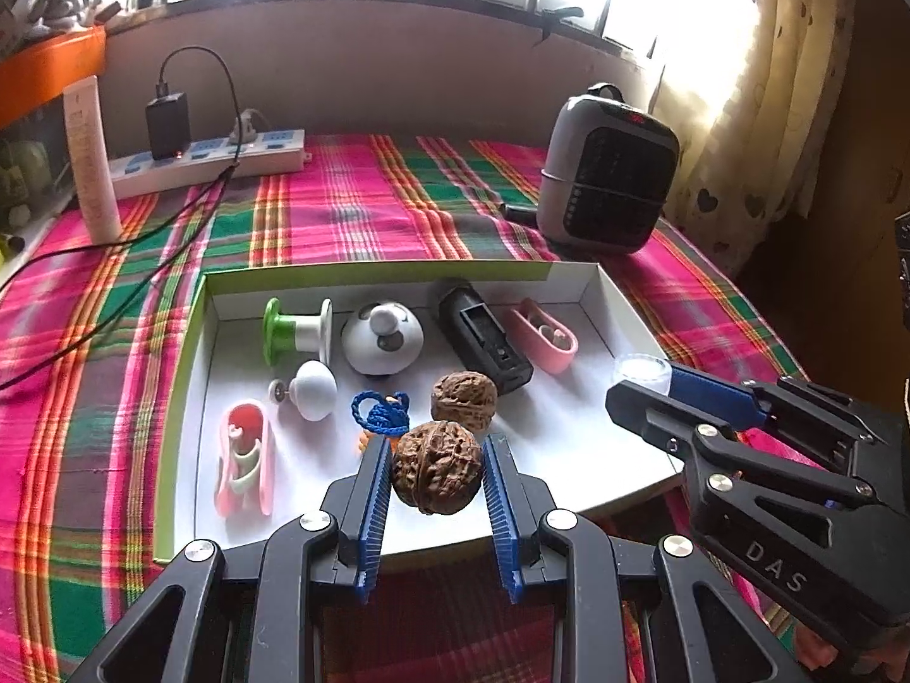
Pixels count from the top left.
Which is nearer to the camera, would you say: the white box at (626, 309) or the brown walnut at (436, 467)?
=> the brown walnut
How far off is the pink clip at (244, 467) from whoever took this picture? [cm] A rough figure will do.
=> 14 cm
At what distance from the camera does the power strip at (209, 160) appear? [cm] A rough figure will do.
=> 31 cm
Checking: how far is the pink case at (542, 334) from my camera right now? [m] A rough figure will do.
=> 0.22 m
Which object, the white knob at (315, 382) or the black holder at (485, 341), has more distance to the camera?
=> the black holder
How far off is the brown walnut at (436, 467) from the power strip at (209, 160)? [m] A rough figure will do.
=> 0.37 m
